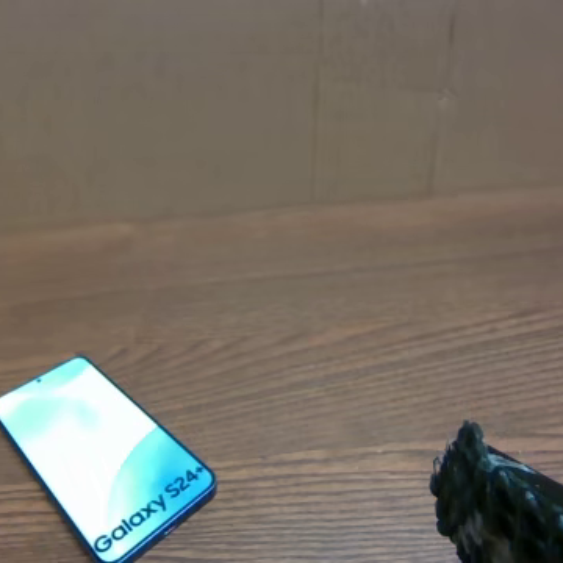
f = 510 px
With 20 cm more along my pointing direction, would I still be short of the phone?
nope
How far is the phone laterally from where the fingertips are, in centimeters? Digits only. Positive means right.
-4.7
How far vertically does the phone sit from the gripper's forward line, in the gripper's own frame, in centimeters? Digits only. Count up as positive.
-15.2
